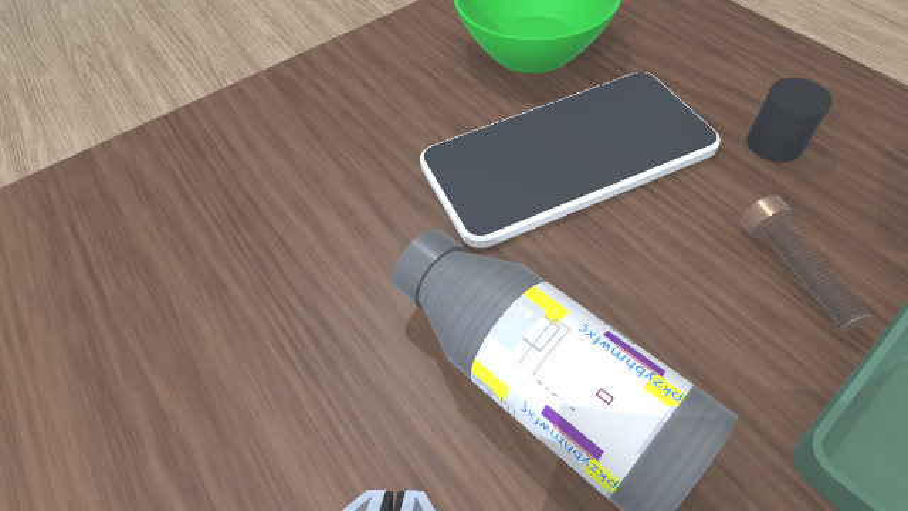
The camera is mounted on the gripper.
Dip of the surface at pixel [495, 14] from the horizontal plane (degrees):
53
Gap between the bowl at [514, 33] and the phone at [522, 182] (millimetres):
22
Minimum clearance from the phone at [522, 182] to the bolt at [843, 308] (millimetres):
40
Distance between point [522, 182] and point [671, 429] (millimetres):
141
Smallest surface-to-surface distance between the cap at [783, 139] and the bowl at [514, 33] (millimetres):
89
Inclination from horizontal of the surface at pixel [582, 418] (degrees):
41
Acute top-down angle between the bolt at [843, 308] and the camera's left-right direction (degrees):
73
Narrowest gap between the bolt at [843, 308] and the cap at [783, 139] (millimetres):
37
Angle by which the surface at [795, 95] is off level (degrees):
0
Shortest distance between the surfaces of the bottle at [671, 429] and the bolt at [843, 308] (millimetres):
71
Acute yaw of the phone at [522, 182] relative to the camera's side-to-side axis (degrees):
24
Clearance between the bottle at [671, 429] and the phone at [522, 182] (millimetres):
19
